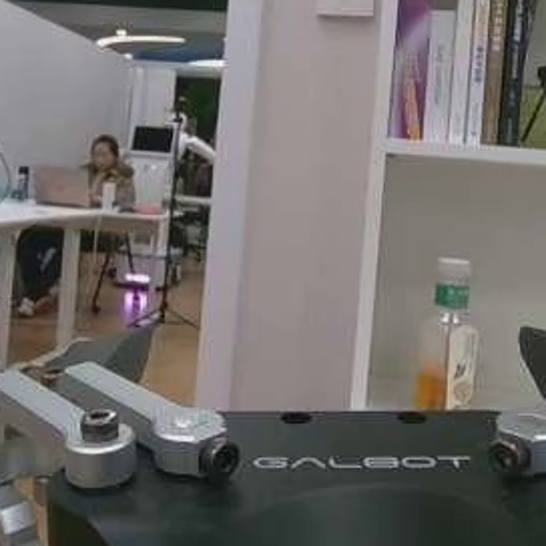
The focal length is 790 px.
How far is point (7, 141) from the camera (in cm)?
550.4
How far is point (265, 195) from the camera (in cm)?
121.4
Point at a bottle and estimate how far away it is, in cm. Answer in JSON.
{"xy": [446, 346], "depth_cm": 93.2}
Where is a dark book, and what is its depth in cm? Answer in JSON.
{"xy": [496, 55], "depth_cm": 98.2}
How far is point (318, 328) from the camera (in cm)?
120.1
